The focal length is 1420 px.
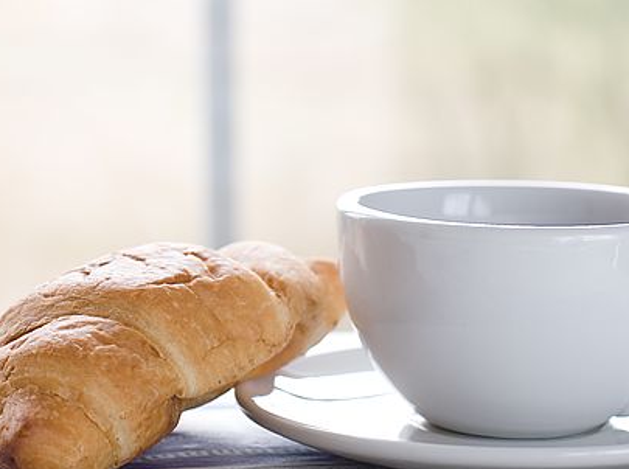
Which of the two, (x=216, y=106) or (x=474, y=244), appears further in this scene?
(x=216, y=106)

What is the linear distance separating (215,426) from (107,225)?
167 cm

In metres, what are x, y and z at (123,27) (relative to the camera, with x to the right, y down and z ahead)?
(-0.30, -0.33, 2.21)

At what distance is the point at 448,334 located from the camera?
0.55 m

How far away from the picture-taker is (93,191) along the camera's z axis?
228 cm

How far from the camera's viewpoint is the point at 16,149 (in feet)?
7.42

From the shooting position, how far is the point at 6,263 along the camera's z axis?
228 cm

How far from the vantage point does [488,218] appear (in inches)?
25.4

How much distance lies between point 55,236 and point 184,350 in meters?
1.76

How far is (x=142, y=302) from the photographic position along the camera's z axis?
21.7 inches

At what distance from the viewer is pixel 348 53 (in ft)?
7.42

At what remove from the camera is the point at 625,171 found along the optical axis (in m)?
2.35

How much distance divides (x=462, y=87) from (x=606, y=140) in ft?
0.82

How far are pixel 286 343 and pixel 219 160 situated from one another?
1.59 m

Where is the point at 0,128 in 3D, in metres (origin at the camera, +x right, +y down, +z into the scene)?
(-0.50, -0.17, 2.25)

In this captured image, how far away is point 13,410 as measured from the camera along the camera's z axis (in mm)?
522

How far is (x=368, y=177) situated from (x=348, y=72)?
0.18 meters

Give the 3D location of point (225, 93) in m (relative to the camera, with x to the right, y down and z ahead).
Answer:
(-0.14, -0.22, 2.18)

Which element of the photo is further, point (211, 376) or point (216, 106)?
point (216, 106)

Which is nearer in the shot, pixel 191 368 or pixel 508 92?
pixel 191 368

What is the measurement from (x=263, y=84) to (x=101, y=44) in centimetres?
26
